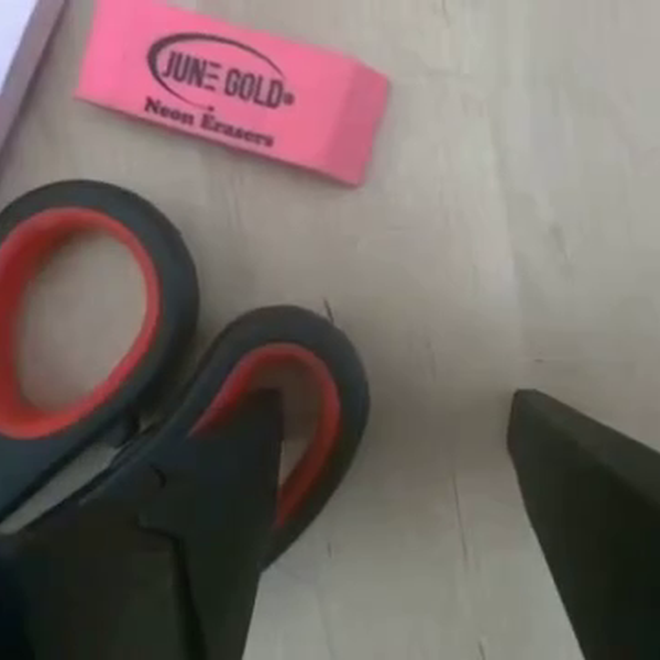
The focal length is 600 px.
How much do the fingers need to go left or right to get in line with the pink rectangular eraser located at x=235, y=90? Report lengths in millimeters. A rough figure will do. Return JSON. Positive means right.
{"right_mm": -26}
